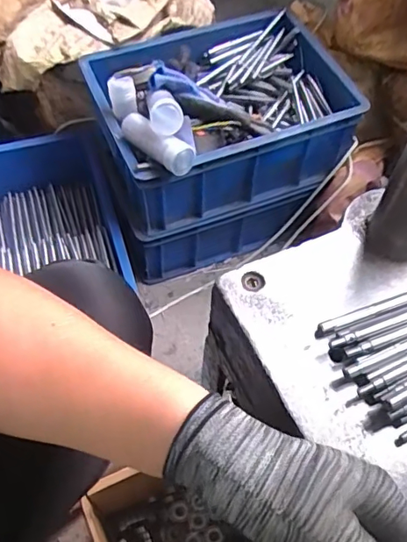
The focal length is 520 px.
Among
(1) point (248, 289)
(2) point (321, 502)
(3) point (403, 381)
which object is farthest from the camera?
(1) point (248, 289)

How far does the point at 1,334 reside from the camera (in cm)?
32.2

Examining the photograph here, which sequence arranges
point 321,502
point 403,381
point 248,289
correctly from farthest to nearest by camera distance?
1. point 248,289
2. point 403,381
3. point 321,502

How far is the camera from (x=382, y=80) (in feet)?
3.26

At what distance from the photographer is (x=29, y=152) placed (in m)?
1.00

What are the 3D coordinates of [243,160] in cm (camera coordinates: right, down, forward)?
(6.3, -16.7, 84.0)

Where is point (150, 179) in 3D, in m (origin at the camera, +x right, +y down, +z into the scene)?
(-0.077, -0.129, 0.784)

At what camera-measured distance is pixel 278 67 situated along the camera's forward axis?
1.00 m

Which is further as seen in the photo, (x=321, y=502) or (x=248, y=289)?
(x=248, y=289)

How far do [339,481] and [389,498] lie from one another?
0.104 ft

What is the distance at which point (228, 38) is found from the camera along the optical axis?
3.301 ft

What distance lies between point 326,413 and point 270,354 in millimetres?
68

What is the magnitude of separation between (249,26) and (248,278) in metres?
0.69

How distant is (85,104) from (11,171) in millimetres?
191

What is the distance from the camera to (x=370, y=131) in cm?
105.7

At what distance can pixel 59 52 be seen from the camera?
940 mm

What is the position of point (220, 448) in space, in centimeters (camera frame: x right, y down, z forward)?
(0.9, 9.8, 27.3)

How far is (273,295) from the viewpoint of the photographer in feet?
1.56

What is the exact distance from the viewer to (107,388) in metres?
0.31

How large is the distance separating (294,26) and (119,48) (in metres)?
0.32

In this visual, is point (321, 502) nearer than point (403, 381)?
Yes

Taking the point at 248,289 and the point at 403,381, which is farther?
the point at 248,289

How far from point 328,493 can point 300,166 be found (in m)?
0.73
